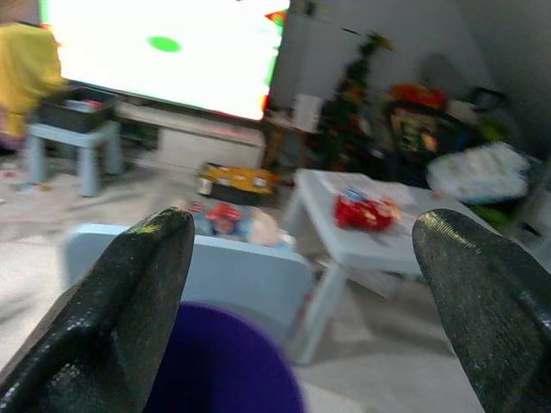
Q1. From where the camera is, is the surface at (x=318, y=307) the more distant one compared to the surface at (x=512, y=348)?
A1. yes

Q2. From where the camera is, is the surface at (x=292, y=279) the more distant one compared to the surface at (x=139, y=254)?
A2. yes

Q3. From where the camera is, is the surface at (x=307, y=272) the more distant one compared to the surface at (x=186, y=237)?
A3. yes

